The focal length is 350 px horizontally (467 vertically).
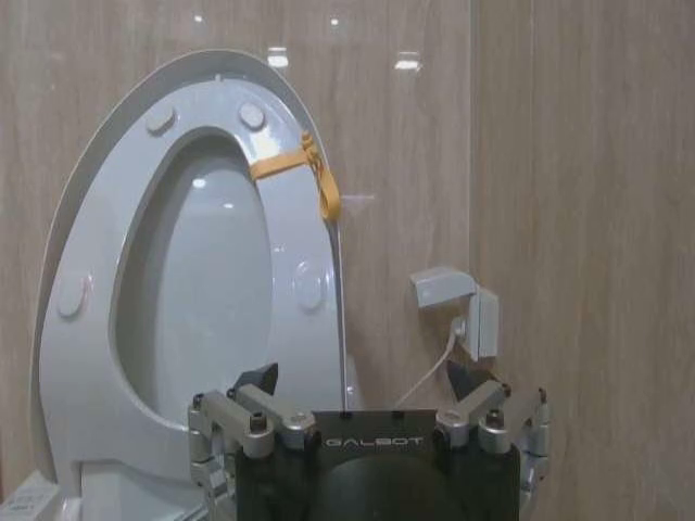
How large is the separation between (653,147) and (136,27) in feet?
2.96

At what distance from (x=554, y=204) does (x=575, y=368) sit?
0.16 metres

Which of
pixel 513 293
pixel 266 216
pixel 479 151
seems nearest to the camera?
pixel 266 216

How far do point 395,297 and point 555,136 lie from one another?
0.39m

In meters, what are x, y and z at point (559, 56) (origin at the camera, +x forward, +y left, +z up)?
(0.462, -0.277, 0.210)

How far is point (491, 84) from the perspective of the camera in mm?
672

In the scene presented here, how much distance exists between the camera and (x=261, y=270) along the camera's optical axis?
1.633 ft

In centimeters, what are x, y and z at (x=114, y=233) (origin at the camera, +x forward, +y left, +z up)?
(45.5, 31.2, 3.2)

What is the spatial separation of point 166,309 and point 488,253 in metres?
0.57

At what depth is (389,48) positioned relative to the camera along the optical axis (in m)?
0.77

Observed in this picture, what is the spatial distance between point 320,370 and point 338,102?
1.687ft

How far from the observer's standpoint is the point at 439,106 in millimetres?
768

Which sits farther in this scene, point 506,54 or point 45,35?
point 45,35

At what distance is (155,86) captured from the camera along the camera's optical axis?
1.714 feet

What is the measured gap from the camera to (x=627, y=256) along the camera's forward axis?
0.35m

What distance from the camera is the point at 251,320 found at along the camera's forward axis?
0.49m

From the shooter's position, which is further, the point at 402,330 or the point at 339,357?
the point at 402,330

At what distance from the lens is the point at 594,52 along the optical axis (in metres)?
0.40

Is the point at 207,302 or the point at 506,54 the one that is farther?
the point at 506,54

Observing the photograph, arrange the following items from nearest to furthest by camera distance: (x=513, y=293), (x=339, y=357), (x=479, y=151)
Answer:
(x=339, y=357) → (x=513, y=293) → (x=479, y=151)

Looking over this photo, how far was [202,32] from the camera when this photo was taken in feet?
2.45

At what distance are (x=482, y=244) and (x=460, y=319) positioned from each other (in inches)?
4.93

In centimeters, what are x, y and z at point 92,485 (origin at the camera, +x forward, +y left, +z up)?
(41.3, 31.0, -19.7)
